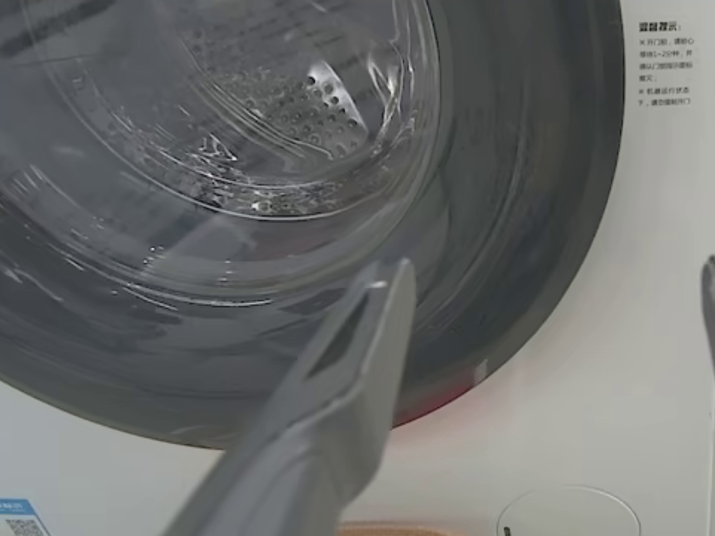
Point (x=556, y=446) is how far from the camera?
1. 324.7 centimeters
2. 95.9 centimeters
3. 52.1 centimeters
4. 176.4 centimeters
3
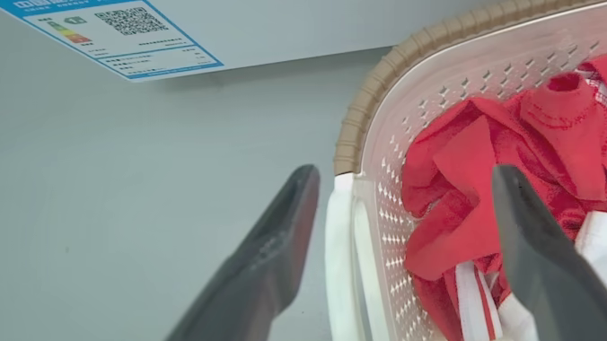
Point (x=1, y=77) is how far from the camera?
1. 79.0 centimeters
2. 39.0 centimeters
2
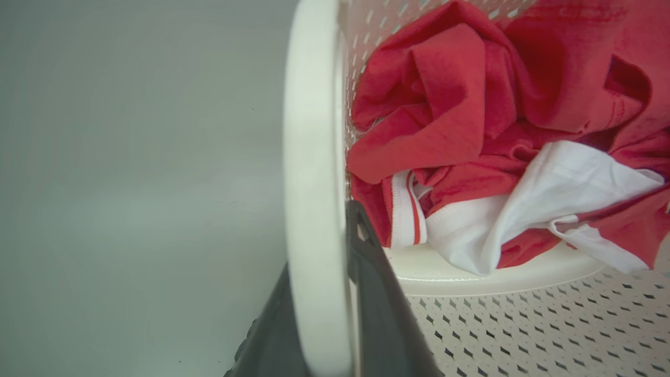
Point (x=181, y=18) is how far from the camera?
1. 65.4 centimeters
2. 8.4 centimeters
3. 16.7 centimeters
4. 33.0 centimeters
4
